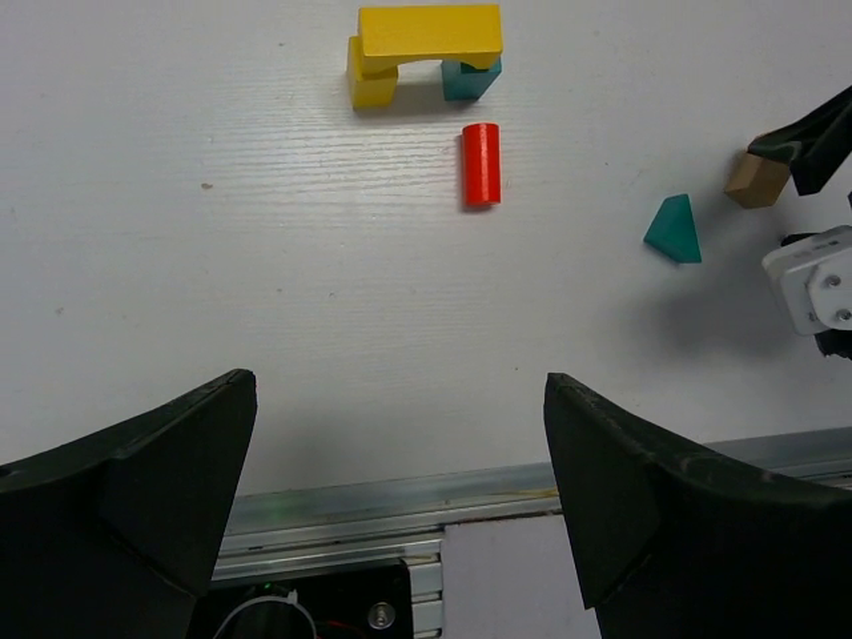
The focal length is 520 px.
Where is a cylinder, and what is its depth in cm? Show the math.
Pixel: (481, 165)
Edge pixels: (479, 123), (481, 208)
Span in pixels = √((481 - 479)² + (208 - 123)²) = 85 px
True span ≈ 5.4 cm
Distance = focal length × true span / span in pixels = 520 × 5.4 / 85 = 33.0 cm
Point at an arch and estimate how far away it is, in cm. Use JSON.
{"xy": [429, 29], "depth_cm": 27.0}
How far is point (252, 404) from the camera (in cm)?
15.2
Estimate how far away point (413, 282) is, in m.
0.358
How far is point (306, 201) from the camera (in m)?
0.341
